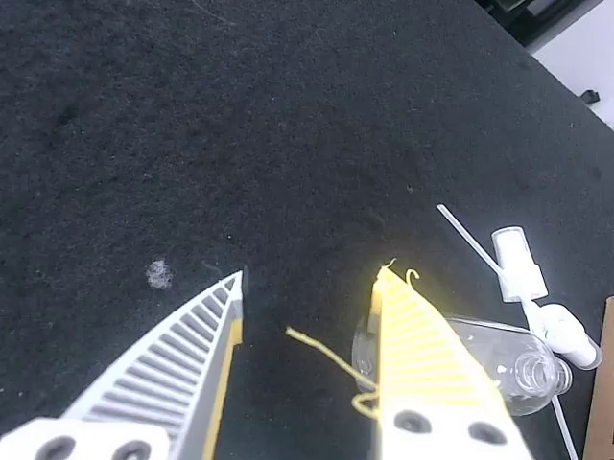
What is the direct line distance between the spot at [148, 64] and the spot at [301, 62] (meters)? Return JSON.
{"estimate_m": 0.087}
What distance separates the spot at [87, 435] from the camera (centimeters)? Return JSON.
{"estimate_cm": 7.0}
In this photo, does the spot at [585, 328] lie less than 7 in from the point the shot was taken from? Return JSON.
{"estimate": false}
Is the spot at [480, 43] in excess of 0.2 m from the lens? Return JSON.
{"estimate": true}
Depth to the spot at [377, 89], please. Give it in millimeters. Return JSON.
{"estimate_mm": 275}
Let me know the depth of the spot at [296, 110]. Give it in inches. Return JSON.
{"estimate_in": 9.5}
